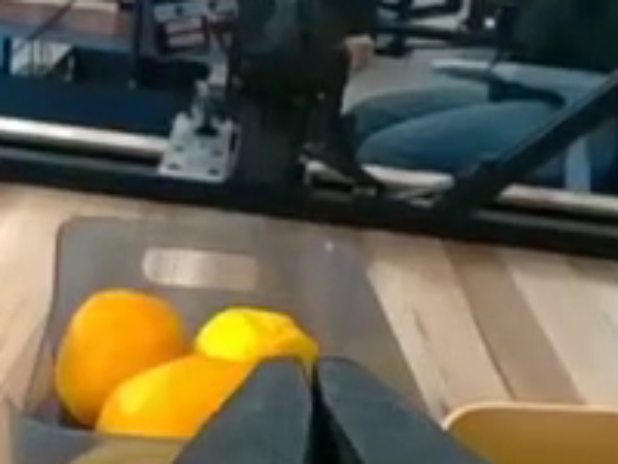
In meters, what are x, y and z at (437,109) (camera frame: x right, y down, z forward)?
(0.288, -0.279, 2.327)

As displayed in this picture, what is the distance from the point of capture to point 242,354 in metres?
0.440

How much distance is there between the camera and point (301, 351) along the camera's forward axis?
0.467 metres

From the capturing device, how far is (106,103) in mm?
1775

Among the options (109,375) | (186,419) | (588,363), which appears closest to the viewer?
(186,419)

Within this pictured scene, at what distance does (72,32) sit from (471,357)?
4.436ft

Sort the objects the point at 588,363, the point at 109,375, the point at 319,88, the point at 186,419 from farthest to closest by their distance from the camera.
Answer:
the point at 319,88, the point at 588,363, the point at 109,375, the point at 186,419

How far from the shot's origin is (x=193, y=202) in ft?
2.515

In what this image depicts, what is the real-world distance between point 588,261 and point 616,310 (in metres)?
0.096

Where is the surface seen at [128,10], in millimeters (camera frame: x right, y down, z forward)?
(-323, -392, 1758)

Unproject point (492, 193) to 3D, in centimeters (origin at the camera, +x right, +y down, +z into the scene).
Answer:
(13.8, -2.9, 78.0)

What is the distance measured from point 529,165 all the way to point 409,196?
0.304 feet

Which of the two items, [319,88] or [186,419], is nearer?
[186,419]

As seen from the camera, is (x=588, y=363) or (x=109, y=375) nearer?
(x=109, y=375)

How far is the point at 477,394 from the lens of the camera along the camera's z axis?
540 mm

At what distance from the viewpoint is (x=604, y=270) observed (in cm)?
75.7

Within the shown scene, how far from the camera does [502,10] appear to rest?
2.055 m

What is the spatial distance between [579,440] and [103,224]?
236 millimetres

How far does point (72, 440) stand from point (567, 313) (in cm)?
42.4

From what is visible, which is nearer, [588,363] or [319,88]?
[588,363]

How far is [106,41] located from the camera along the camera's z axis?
5.799 ft

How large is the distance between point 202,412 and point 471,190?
0.436 metres

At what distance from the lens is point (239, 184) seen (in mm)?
767
